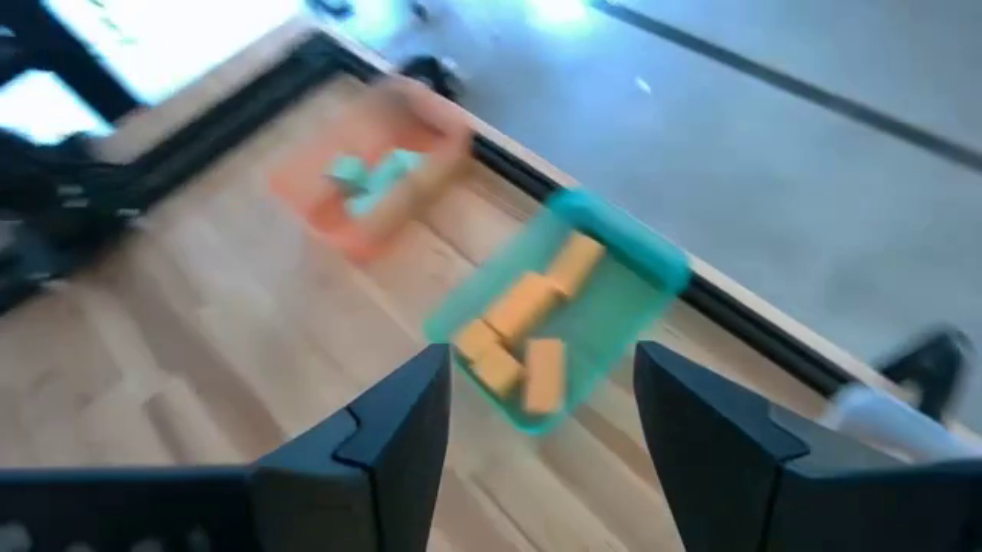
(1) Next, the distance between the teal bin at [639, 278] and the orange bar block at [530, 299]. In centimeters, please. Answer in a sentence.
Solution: Measured point to point, the teal bin at [639, 278] and the orange bar block at [530, 299] are 10.4 cm apart.
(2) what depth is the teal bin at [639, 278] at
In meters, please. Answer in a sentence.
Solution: From the lens, the teal bin at [639, 278] is about 0.451 m away.
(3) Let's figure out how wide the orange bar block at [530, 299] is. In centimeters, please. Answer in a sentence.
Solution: The physical width of the orange bar block at [530, 299] comes out to 4.0 cm.
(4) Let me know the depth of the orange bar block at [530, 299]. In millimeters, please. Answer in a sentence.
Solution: Looking through the camera, the orange bar block at [530, 299] is about 428 mm away.
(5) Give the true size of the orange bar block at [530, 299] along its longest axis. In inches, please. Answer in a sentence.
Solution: The estimated length of the orange bar block at [530, 299] is 2.5 in.
